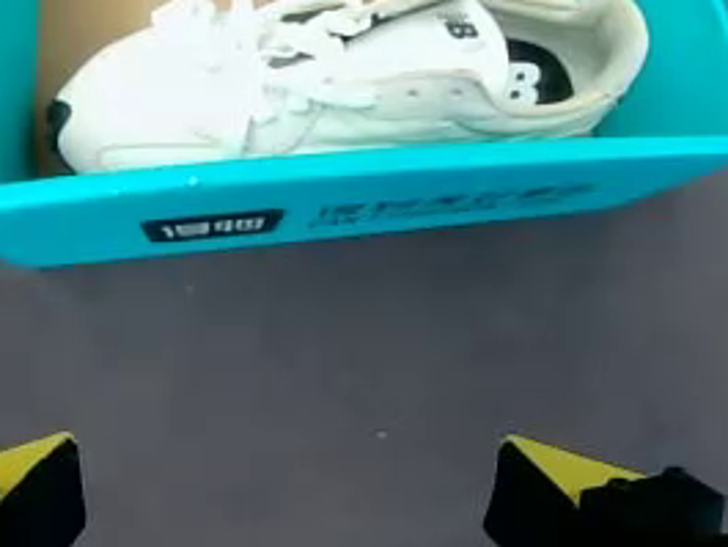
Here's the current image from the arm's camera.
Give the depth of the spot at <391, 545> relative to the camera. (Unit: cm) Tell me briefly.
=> Around 30.9 cm.
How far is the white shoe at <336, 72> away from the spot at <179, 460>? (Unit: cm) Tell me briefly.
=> The distance is about 21.0 cm.
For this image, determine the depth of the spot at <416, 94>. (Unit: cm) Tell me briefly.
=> Around 21.9 cm.
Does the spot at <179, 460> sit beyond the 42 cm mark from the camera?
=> no
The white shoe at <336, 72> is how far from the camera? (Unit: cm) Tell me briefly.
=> Estimated at 22.4 cm.
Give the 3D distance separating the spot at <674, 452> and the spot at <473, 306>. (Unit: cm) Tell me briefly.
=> About 20.1 cm.
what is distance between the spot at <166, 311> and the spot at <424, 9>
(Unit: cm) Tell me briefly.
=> roughly 19.9 cm
